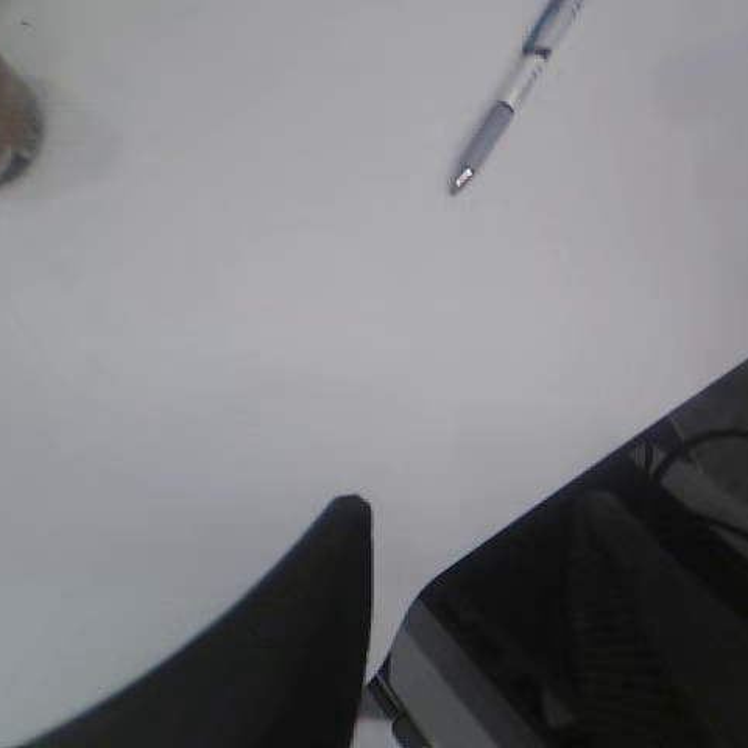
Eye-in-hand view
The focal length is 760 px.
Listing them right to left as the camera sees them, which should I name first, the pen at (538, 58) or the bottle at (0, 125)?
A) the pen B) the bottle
A)
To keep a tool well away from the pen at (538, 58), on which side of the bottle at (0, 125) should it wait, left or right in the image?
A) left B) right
A)
